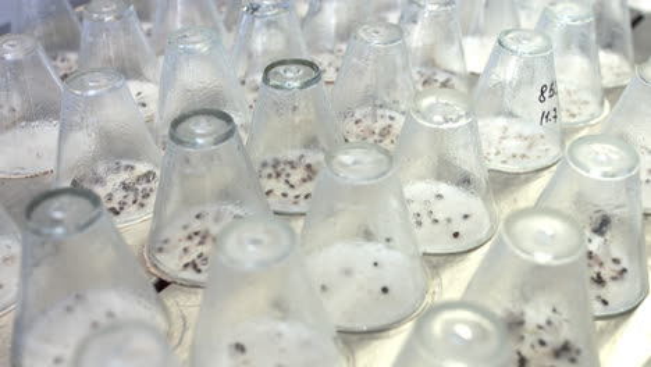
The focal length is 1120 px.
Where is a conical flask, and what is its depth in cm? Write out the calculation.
Pixel: (363, 242)
Edge pixels: (348, 145), (377, 330)
Apparent span = sqrt((377 - 348)**2 + (330 - 145)**2) = 187 px
True span ~ 12.5 cm
Distance = focal length * true span / apparent span = 1120 * 12.5 / 187 = 74.9 cm
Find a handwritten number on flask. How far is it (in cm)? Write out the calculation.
Pixel: (545, 96)
Edge pixels: (548, 123), (552, 81)
Apparent span = sqrt((552 - 548)**2 + (123 - 81)**2) = 42 px
True span ~ 3.3 cm
Distance = focal length * true span / apparent span = 1120 * 3.3 / 42 = 88.0 cm
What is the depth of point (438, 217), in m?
0.812
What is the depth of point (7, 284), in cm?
77.6
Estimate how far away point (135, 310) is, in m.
0.724
